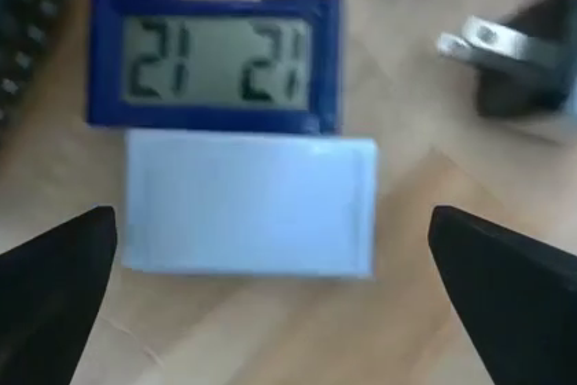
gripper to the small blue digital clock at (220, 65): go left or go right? Pretty sure it's left.
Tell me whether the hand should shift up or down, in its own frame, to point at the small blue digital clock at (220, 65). The gripper should go up.
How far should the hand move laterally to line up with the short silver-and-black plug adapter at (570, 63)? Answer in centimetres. Looks like 6.2 centimetres right.
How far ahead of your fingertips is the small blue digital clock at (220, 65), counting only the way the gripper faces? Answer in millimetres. Around 11 millimetres forward.
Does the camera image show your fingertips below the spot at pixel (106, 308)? No.
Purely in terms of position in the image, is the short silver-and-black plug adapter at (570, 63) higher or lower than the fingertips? In the image, the short silver-and-black plug adapter at (570, 63) appears higher than the fingertips.
